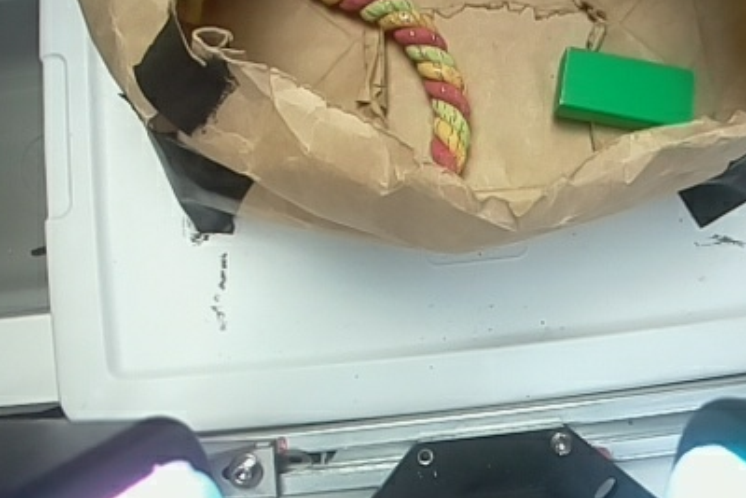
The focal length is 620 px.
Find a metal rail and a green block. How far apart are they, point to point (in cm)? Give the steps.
Metal rail: pixel (642, 409), depth ≈ 28.1 cm
Green block: pixel (625, 88), depth ≈ 27.9 cm
Offset in the image plane ≈ 14.7 cm
Depth offset = 28.1 - 27.9 = 0.2 cm
Total distance = √(offset in the image plane² + depth offset²) = √(14.7² + 0.2²) = 14.7 cm
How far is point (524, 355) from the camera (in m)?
0.285
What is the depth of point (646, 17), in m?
0.298
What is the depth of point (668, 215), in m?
0.289
